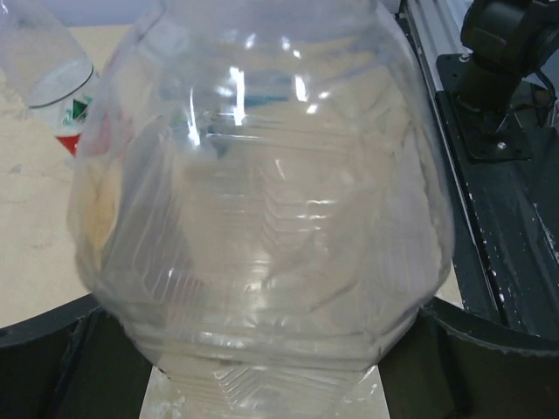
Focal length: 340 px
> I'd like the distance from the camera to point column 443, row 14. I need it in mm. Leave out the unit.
562
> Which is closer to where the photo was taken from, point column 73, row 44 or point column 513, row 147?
point column 73, row 44
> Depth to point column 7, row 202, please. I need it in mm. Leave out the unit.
409
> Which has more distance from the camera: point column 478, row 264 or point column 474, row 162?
point column 474, row 162
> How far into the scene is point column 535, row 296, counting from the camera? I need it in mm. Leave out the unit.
309
